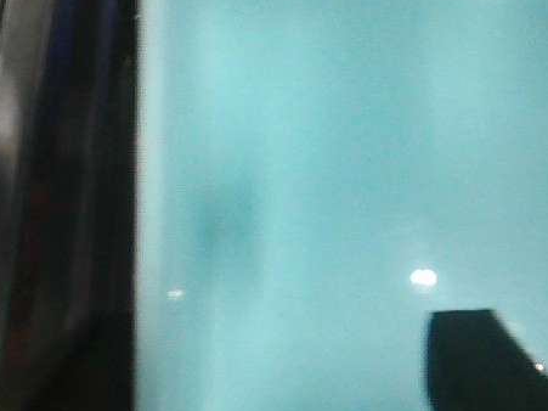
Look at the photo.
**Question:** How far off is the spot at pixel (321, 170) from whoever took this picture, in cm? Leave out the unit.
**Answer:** 21.7

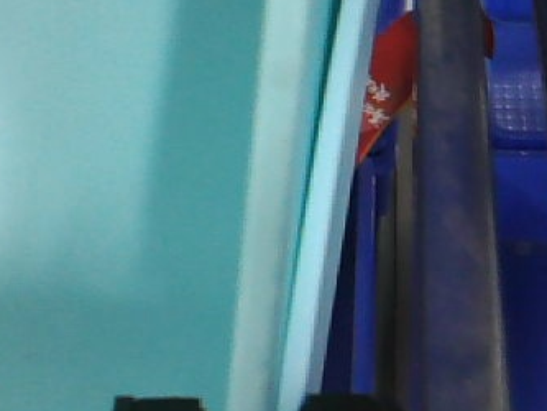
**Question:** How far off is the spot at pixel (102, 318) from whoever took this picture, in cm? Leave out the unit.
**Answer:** 22.3

